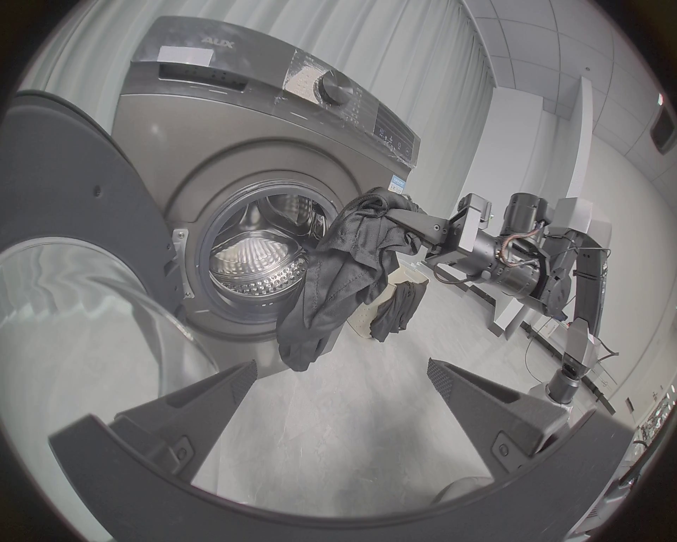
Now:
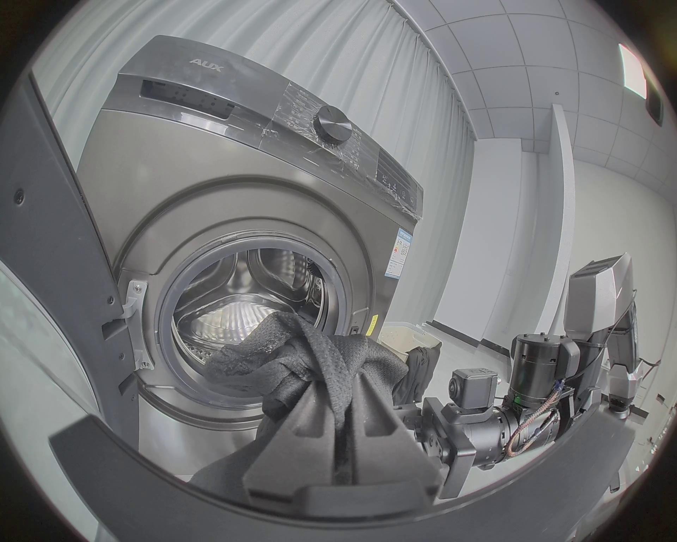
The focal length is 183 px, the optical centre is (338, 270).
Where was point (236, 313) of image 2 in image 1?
[246, 248]
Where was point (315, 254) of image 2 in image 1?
[319, 197]
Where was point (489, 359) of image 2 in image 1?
[475, 305]
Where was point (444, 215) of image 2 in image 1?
[450, 158]
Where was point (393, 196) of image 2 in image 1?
[388, 147]
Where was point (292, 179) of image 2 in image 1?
[300, 138]
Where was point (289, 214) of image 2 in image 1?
[298, 166]
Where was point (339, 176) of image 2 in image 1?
[340, 132]
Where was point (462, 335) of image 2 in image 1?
[453, 278]
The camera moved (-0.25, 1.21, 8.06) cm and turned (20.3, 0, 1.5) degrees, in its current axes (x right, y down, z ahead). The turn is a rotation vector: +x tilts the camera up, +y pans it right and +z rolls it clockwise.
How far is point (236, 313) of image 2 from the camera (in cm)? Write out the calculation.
Match in image 1: (246, 248)
Lens distortion: too large to triangulate
Estimated depth ≈ 51.5 cm
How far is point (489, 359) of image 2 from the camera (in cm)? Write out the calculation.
Match in image 1: (475, 305)
Lens distortion: too large to triangulate
Estimated depth ≈ 158.3 cm
